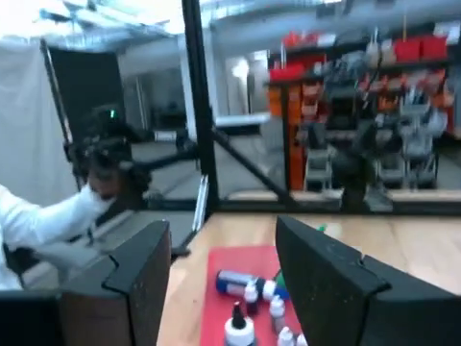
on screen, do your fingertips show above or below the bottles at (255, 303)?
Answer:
Above.
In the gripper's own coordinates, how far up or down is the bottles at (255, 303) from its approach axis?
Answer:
Down: 28.2 cm.
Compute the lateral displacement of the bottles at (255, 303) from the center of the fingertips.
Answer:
Right: 8.0 cm.
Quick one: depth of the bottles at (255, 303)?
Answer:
45.7 cm.
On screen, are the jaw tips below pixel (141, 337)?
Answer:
No.
